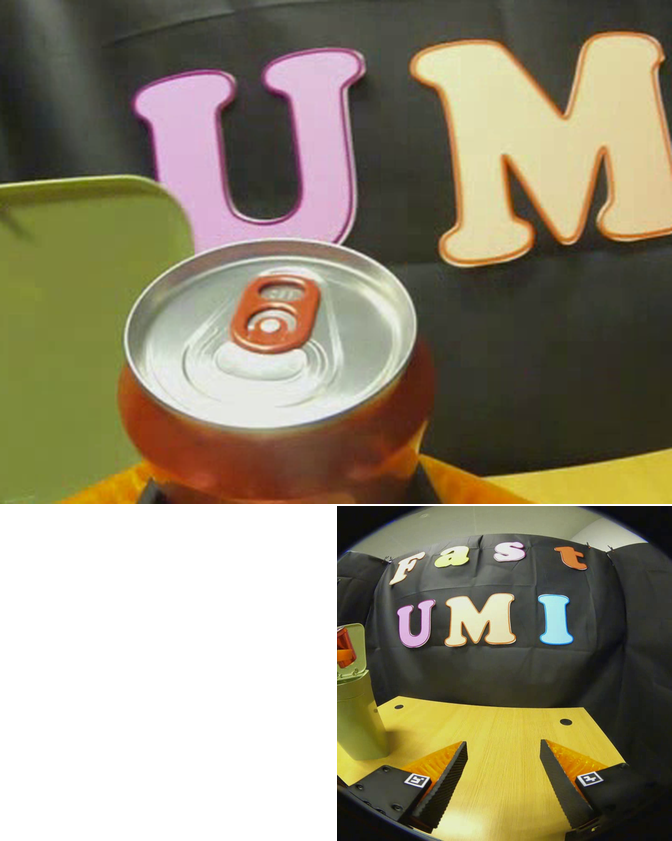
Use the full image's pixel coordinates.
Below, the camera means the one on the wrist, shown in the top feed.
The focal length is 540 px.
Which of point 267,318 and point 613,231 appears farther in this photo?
point 613,231

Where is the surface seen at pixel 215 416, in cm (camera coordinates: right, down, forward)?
(-2.0, 3.2, 8.4)

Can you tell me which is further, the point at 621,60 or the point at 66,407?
the point at 621,60

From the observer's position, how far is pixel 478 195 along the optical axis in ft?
1.888

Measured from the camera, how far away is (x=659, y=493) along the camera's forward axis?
1.560 feet

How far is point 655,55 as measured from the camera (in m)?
0.518

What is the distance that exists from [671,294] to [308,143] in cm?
49.2

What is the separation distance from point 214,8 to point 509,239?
1.590 feet

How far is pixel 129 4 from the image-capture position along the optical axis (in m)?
0.602

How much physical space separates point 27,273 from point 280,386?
167mm

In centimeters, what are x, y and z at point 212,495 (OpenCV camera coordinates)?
(-2.2, 5.2, 8.7)

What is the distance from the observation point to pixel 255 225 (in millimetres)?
616

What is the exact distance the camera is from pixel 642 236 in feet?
1.812

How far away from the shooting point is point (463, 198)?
57.8 centimetres

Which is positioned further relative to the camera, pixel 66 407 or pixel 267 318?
pixel 66 407

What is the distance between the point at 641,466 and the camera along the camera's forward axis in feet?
1.792
